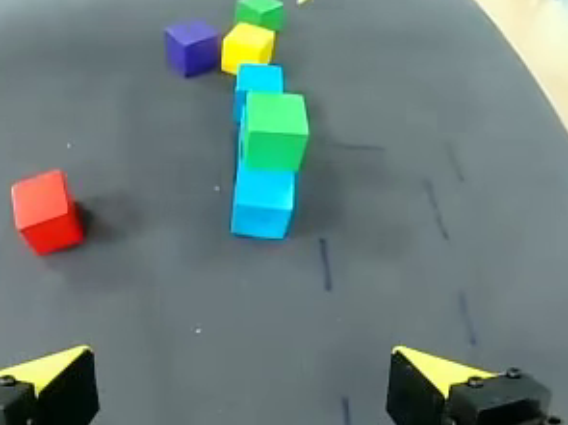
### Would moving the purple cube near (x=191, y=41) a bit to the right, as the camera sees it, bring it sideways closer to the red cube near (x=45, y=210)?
no

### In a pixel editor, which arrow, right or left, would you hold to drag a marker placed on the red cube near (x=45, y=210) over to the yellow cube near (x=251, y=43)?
right

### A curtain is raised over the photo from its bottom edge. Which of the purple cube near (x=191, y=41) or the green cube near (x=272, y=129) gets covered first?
the green cube

